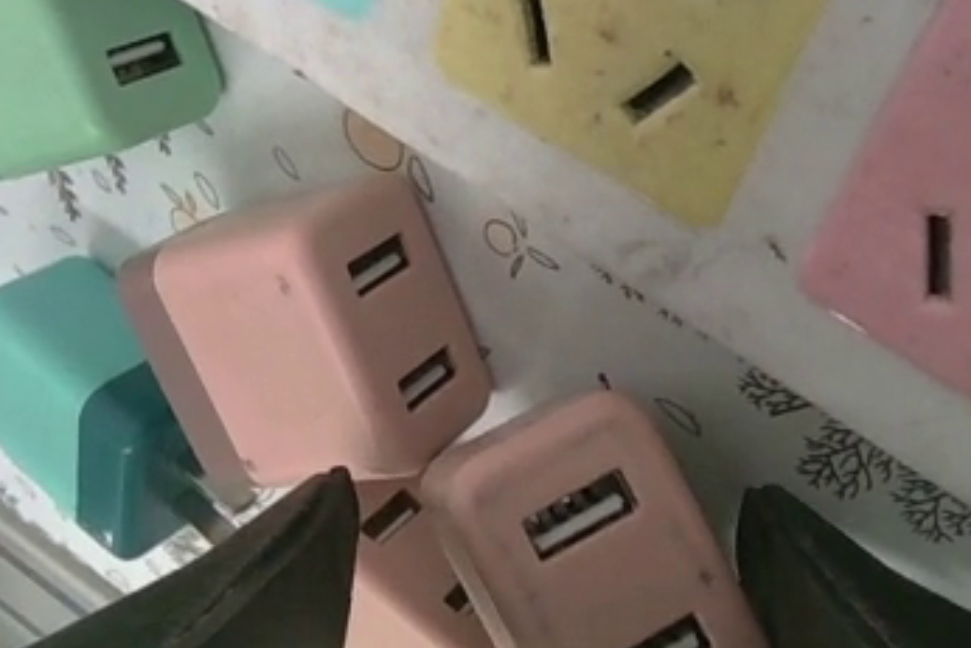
Operator: To wedge a folded napkin into the gap between the green plug at 21,29 and the pink plug at 596,590, which side of the green plug at 21,29 should it go against, from the camera's view: right or left?
1: left 2: right
Robot: 2
Operator: If a line-scan sensor read this frame column by column starting from the left edge, which would it capture first, the pink plug at 596,590 or the green plug at 21,29?
1: the green plug 2: the pink plug
Robot: 1
Operator: Using top-left origin pixel coordinates, which of the green plug at 21,29 or the pink plug at 596,590 has the minimum vertical coordinate?
1: the pink plug 2: the green plug
Robot: 2
